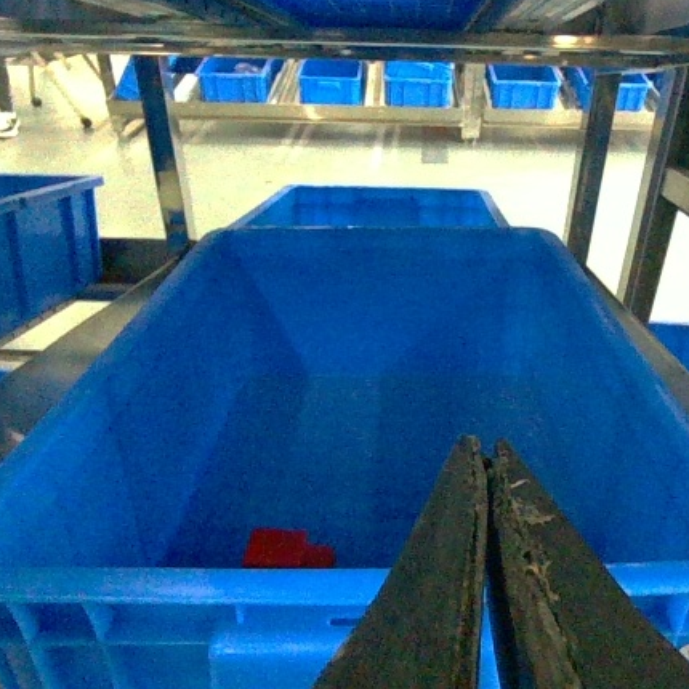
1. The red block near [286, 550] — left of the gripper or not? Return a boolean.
True
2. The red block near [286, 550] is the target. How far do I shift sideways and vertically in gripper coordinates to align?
Left: 3.5 in and down: 9.7 in
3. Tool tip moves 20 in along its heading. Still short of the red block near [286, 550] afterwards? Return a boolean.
False
